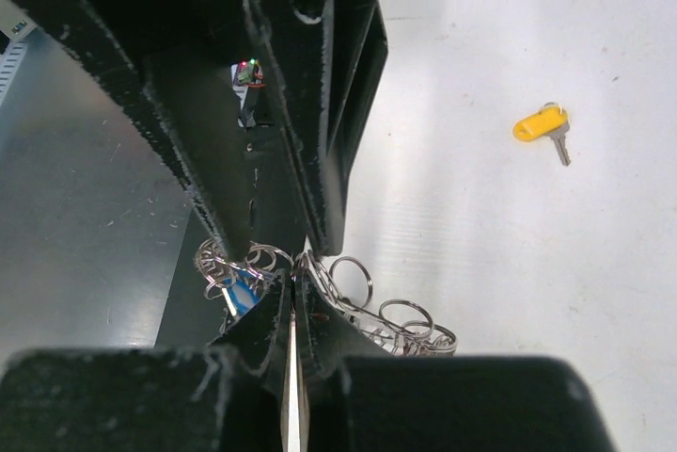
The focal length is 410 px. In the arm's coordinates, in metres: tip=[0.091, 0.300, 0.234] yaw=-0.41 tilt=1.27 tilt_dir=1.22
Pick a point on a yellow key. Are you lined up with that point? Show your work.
Yellow key: at (550, 118)
Going straight down, the gripper lands at: (350, 342)
Gap right in the picture ≈ 0.195 m
Gap up in the picture ≈ 0.194 m
Picture right, in the arm's axes = (cos(yaw), sin(yaw)) = (cos(-0.41), sin(-0.41)) = (0.917, -0.399)
Picture up, in the arm's axes = (-sin(yaw), cos(yaw)) = (0.399, 0.917)
Move = gap right * picture right + gap up * picture up = 0.195 * (0.917, -0.399) + 0.194 * (0.399, 0.917) = (0.256, 0.100) m
New position = tip + move = (0.091, 0.300) + (0.256, 0.100) = (0.347, 0.400) m
Length of the move = sqrt(0.256^2 + 0.100^2) = 0.275 m
Lined up (within 0.02 m)? 0.275 >= 0.02, so no
